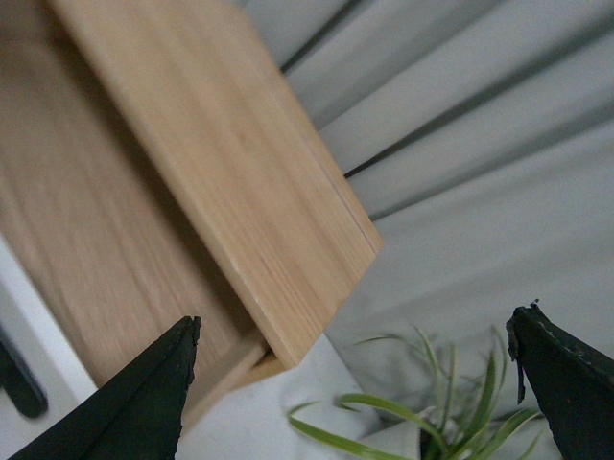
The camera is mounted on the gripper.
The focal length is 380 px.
Query: Checking: how far is the spot at pixel (185, 131) from my camera right now, in centimeters?
Result: 26.8 cm
Query: What is the depth value of the spot at pixel (188, 254), in centimeters?
Result: 32.5 cm
Query: Need the farther of the spot at pixel (568, 321) and the spot at pixel (570, 402) from the camera.
Result: the spot at pixel (568, 321)
Query: how far away is the spot at pixel (318, 425) from the camera in this shot
Give it in centimeters.
Result: 53.3 cm
Query: Please compute the straight-line distance between the spot at pixel (188, 254) and the spot at pixel (185, 131). Give it in centimeters.
Result: 10.7 cm
Query: What distance is the spot at pixel (446, 307) from the camera at, in centimeters?
Result: 52.2 cm
Query: Along the viewing direction, how far away is the spot at pixel (452, 187), in centimeters?
Result: 46.2 cm
